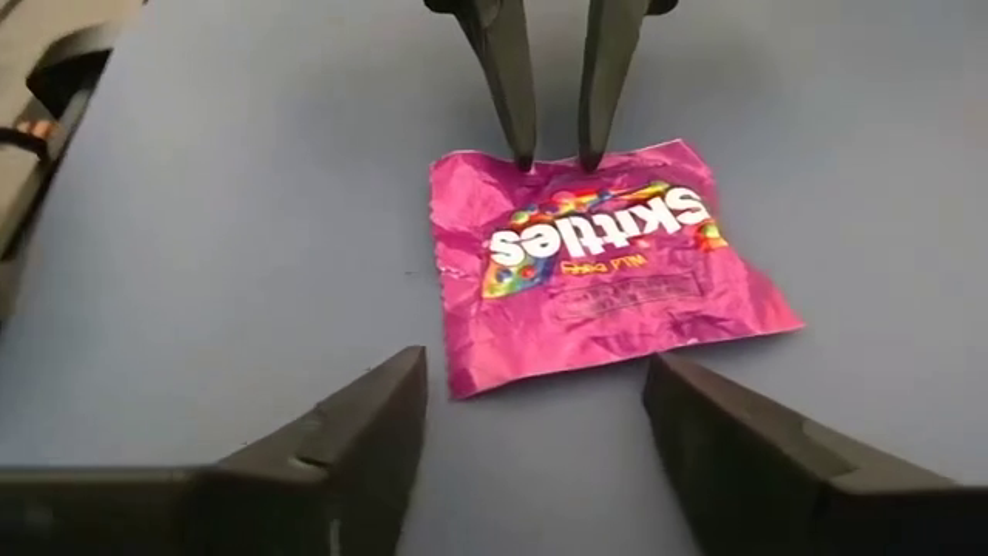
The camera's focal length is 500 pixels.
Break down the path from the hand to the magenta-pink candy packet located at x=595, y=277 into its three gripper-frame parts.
Right: 11mm, up: 17mm, forward: 10mm.

